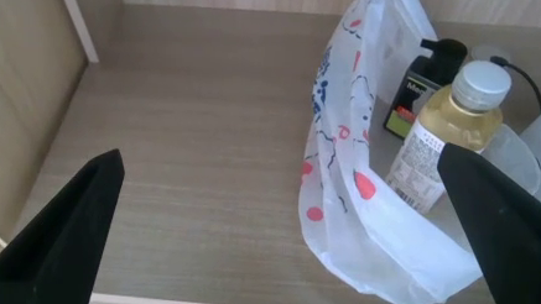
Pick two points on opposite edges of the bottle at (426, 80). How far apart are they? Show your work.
Actual size: about 12.8 cm
Opposite edges: (398, 136), (449, 39)
Size in pixels = sqrt((449 - 398)^2 + (136 - 39)^2) = 110 px
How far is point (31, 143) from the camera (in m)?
0.49
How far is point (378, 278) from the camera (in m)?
0.38
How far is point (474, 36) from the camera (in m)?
0.62
